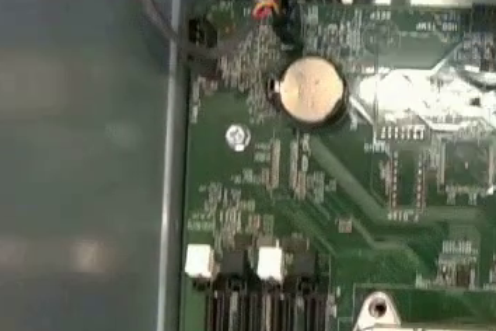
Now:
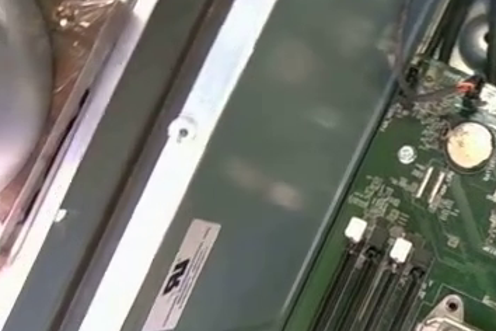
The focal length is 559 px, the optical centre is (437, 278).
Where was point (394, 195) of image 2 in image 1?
[244, 197]
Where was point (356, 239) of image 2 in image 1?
[207, 274]
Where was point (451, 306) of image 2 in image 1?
[378, 309]
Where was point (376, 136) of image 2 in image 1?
[189, 132]
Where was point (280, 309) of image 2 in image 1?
out of view
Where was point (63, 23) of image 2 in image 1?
out of view
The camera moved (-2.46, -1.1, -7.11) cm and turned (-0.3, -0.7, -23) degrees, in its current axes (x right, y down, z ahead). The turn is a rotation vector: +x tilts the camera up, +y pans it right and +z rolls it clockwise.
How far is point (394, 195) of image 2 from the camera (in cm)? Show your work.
In image 1: (244, 197)
Lens distortion: small
Without the rotation = (244, 197) rotated by (0.3, 0.7, 23) degrees = (299, 127)
Shift in x = 299 - 394 = -95 px
Pixels from centre = 299 - 437 = -138 px
Depth = (focal length * move right - pixels from centre * move ahead) / shift = (559 * (-2.46) - (-138) * (-7.11)) / (-95) = (-1375.14 - 981.18) / (-95) = -2356.32 / (-95) = 24.8 cm
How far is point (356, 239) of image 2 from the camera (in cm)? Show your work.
In image 1: (207, 274)
Lens distortion: small
Without the rotation = (207, 274) rotated by (0.3, 0.7, 23) degrees = (235, 183)
Shift in x = 235 - 356 = -121 px
Pixels from centre = 235 - 437 = -202 px
Depth = (focal length * move right - pixels from centre * move ahead) / shift = (559 * (-2.46) - (-202) * (-7.11)) / (-121) = (-1375.14 - 1436.22) / (-121) = -2811.36 / (-121) = 23.2 cm
